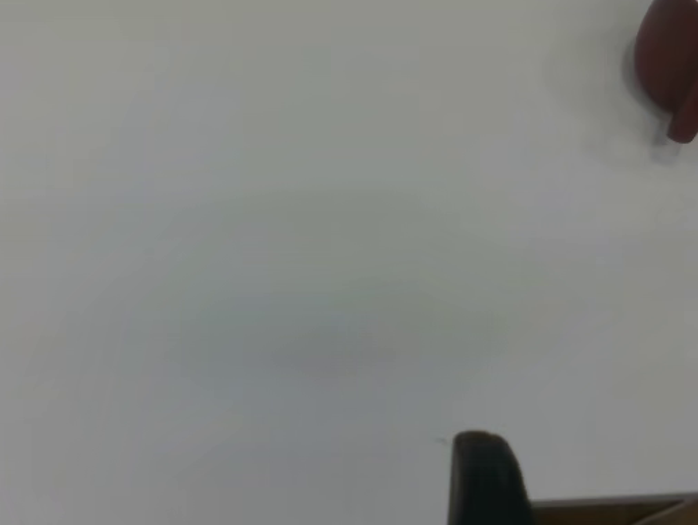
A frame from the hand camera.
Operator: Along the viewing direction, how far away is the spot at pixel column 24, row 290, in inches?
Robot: 20.2 in
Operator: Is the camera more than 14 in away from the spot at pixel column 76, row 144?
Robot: yes
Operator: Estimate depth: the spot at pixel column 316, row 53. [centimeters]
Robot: 60.3 cm
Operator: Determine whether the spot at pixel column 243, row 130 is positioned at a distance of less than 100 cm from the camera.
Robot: yes
